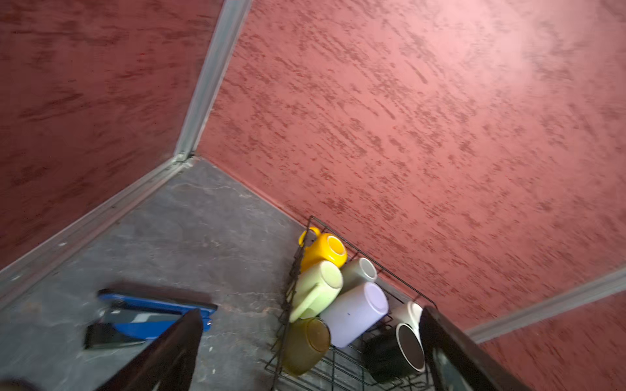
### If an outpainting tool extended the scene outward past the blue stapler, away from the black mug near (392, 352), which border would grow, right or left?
left

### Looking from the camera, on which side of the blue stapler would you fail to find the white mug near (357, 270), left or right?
left

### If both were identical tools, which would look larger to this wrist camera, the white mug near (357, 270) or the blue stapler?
the blue stapler

